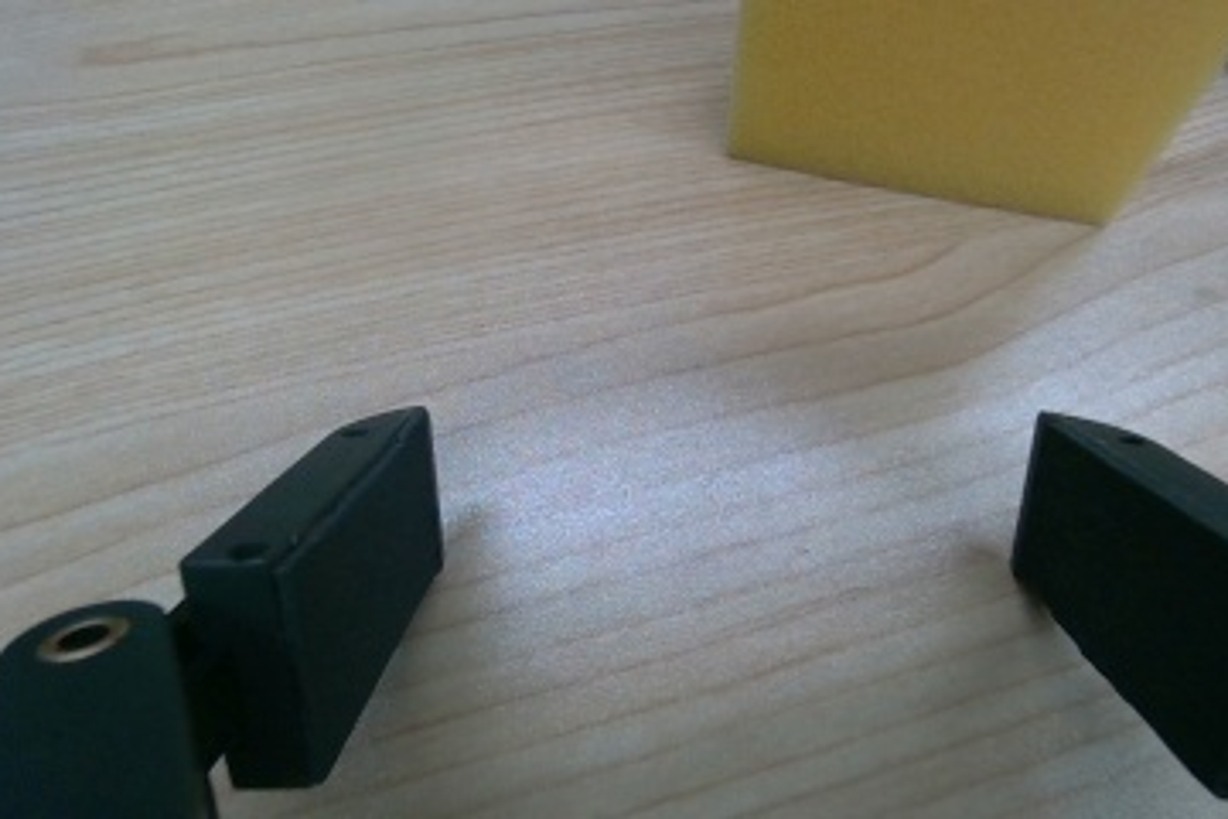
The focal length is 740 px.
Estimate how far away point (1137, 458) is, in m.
0.076
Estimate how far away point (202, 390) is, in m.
0.116
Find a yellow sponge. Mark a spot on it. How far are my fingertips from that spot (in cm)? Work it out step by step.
Where the fingertips would meet: at (718, 459), depth: about 11.4 cm
Yellow sponge: at (1004, 104), depth: about 11.5 cm
Forward = object depth - fingertip depth = 11.5 - 11.4 = 0.1 cm
Right of the fingertips: about 4.5 cm
Down from the fingertips: about -5.5 cm
Straight-line distance = sqrt(forward^2 + right^2 + down^2) = sqrt(0.1^2 + 4.5^2 + (-5.5)^2) = 7.1 cm
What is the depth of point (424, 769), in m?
0.091
